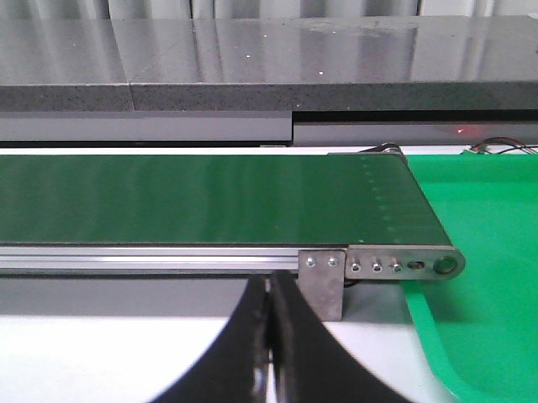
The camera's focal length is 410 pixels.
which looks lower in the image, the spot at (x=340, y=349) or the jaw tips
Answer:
the spot at (x=340, y=349)
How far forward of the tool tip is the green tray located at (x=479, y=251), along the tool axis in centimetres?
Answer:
about 25 centimeters
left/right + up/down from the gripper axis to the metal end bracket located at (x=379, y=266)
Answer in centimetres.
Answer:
right 7 centimeters, down 8 centimeters
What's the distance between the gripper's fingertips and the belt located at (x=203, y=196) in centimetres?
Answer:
about 24 centimeters
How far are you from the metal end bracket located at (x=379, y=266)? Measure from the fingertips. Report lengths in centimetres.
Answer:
about 19 centimeters
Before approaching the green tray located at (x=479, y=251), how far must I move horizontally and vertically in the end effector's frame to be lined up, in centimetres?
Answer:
right 19 centimeters, down 12 centimeters
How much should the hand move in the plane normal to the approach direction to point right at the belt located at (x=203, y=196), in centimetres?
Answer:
left 6 centimeters, down 6 centimeters
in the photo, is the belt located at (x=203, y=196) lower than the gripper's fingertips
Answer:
no
